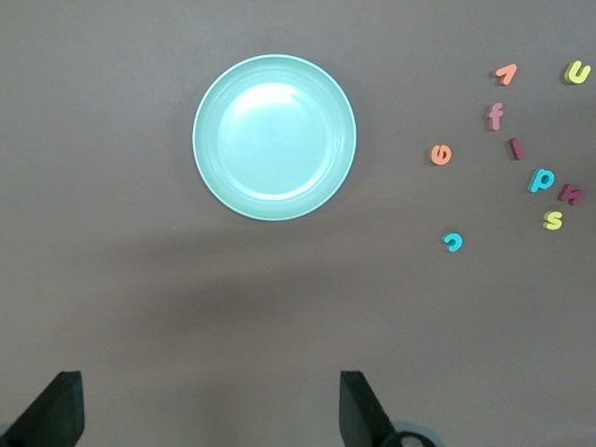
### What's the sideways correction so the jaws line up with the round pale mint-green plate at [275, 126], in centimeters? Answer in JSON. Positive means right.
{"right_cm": 5.3}

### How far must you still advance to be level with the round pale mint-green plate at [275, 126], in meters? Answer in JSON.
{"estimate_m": 0.388}

